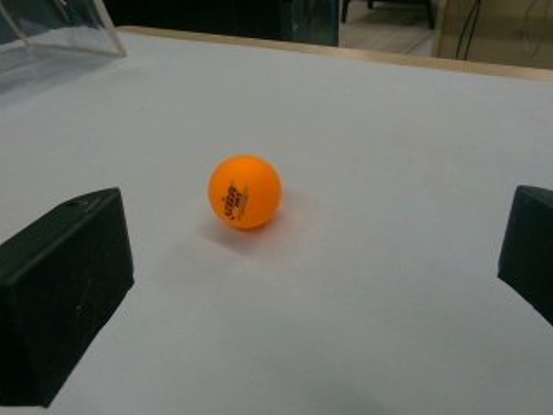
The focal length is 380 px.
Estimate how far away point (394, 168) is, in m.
0.251
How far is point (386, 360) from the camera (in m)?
0.146
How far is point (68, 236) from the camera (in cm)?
6.7
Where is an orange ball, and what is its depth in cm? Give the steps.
Location: (244, 192)
Edges: (245, 156), (245, 229)
Span in the image = 229 - 156 = 73 px
Physical span ≈ 3.9 cm
Depth = focal length × physical span / span in the image = 380 × 3.9 / 73 = 20.3 cm
